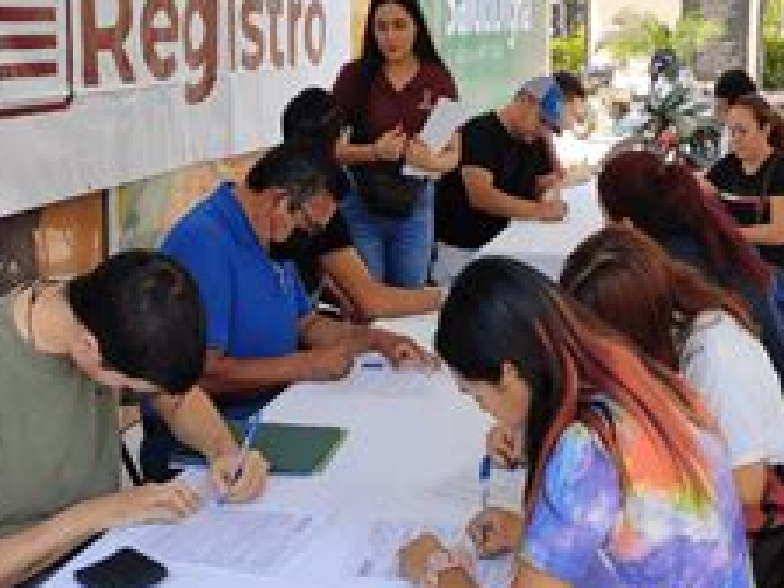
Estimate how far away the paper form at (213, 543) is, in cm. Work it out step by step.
Edge pixels: (146, 528), (304, 546)
Actual size ≈ 23.5 cm
Size in the image = sqrt((304 - 146)^2 + (546 - 528)^2) = 159 px
Focal length ≈ 1210 px
Distance from the camera = focal length * actual size / size in the image = 1210 * 23.5 / 159 = 178.8 cm
